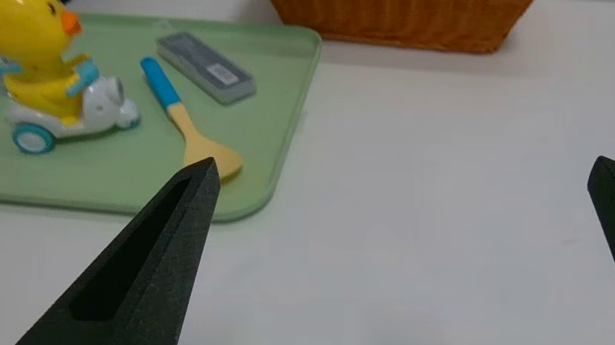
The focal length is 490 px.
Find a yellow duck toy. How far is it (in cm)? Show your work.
Pixel: (28, 27)
Edges: (5, 57), (79, 21)
Apparent size = √((79 - 5)² + (57 - 21)²) = 82 px
Real size ≈ 5.1 cm
Depth = focal length · real size / apparent size = 490 · 5.1 / 82 = 30.5 cm
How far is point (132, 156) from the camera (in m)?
0.363
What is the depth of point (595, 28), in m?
0.544
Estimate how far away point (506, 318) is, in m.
0.275
